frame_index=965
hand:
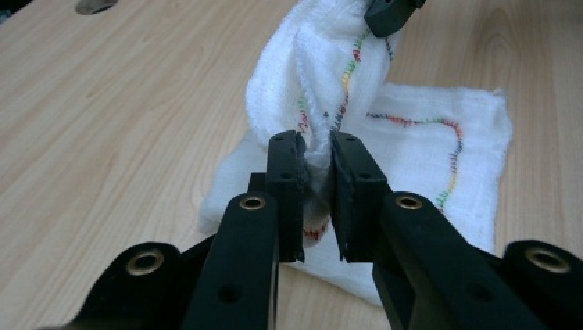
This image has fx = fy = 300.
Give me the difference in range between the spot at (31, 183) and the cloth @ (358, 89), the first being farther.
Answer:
3.0in
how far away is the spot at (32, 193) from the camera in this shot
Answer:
7.8in
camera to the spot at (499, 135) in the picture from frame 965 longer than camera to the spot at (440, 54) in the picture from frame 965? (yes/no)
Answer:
no
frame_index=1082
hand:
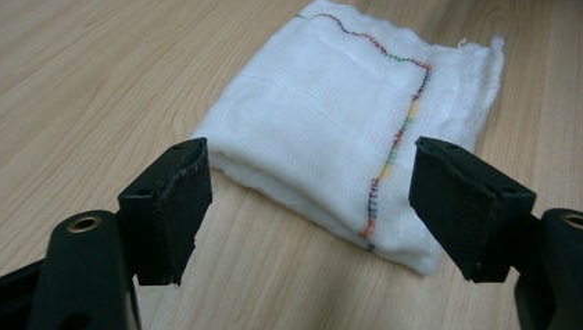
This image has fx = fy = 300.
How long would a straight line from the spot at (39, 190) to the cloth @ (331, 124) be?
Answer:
6.5in
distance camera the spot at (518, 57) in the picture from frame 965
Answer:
8.9in
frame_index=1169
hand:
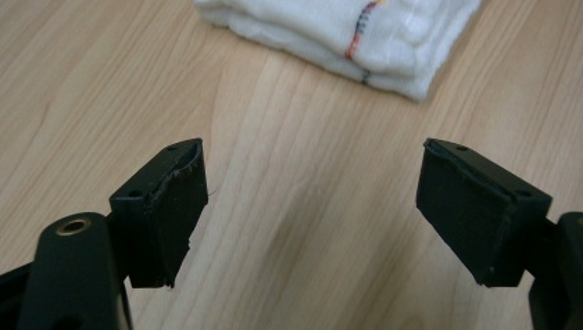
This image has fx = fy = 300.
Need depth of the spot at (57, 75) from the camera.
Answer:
7.5in
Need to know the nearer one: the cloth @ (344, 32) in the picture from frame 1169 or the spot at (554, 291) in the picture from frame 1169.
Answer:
the spot at (554, 291) in the picture from frame 1169
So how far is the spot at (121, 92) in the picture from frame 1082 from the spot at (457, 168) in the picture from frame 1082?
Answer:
8.2in
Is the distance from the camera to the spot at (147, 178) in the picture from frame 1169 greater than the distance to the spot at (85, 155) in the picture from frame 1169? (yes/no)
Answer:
no
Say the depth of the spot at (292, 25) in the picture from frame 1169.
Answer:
5.7in
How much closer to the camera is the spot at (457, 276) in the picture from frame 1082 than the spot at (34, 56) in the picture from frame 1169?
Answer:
2.6in
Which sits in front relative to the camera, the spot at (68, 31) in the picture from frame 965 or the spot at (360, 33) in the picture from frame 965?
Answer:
the spot at (360, 33) in the picture from frame 965
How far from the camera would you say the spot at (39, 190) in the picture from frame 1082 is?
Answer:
6.6in
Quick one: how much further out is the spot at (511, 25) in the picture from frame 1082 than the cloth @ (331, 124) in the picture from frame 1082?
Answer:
3.1in
